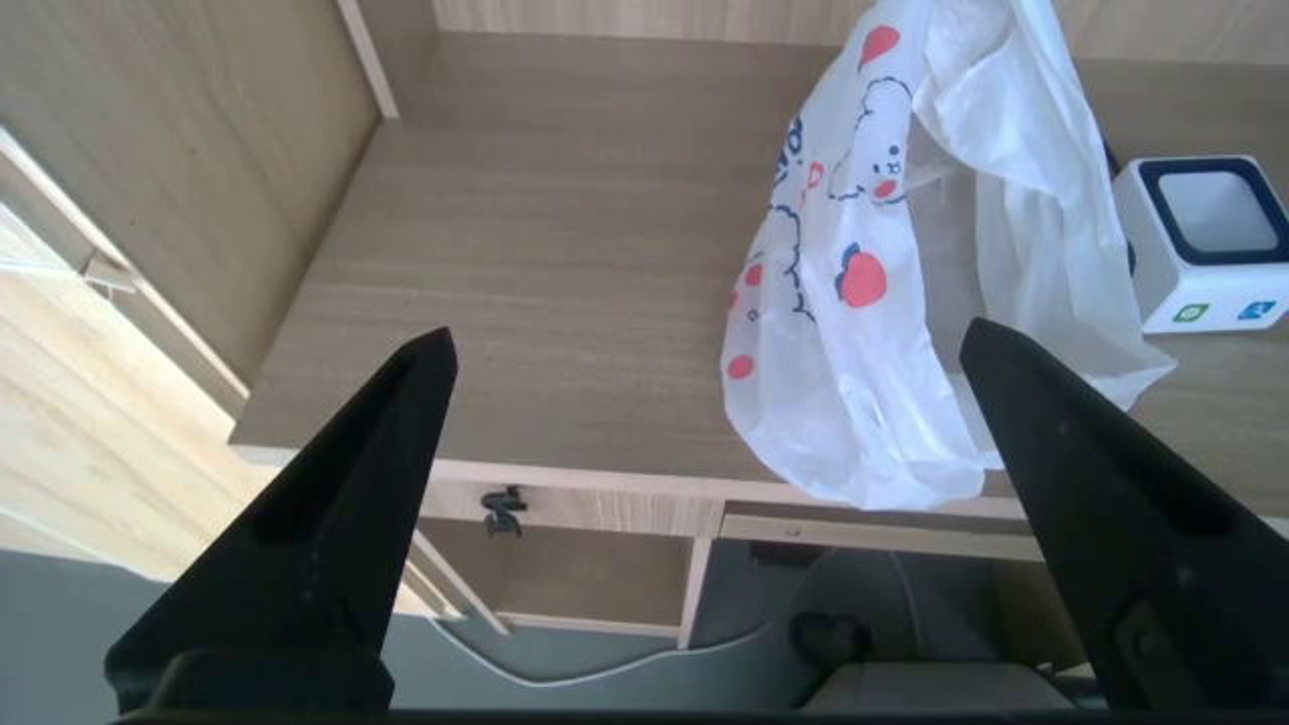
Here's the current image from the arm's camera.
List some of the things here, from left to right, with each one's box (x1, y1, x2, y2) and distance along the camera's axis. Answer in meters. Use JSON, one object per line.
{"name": "white plastic bag", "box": [721, 0, 1174, 510], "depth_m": 0.514}
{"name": "white square electronic device", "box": [1112, 157, 1289, 332], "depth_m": 0.444}

